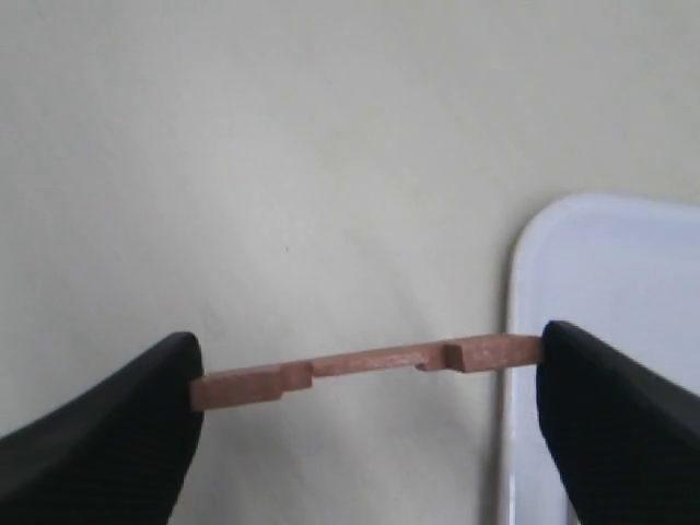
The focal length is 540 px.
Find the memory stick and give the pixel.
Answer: No memory stick in this image
How far into the scene is the point at [383, 294], counting from the camera? Use inches. Just the number.
Answer: 7
